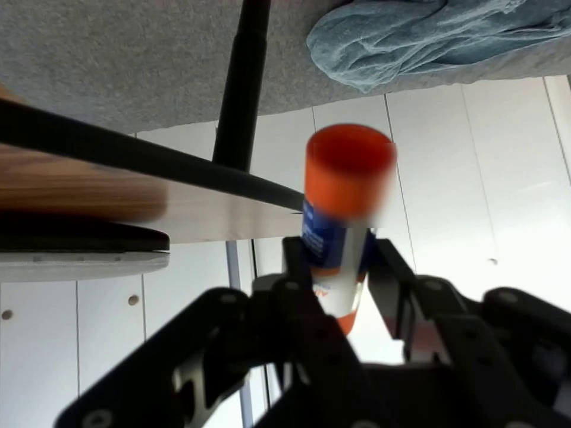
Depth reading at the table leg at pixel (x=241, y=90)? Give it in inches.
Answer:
14.6 inches.
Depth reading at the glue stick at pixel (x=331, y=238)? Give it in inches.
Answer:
5.7 inches.
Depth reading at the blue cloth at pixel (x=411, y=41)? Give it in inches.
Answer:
29.8 inches.
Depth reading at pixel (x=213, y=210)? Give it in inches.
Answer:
10.8 inches.
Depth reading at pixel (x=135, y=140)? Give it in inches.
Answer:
7.3 inches.
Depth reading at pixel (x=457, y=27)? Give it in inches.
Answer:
29.4 inches.
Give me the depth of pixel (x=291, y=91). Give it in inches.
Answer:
44.4 inches.
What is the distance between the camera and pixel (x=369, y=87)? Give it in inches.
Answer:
41.1 inches.
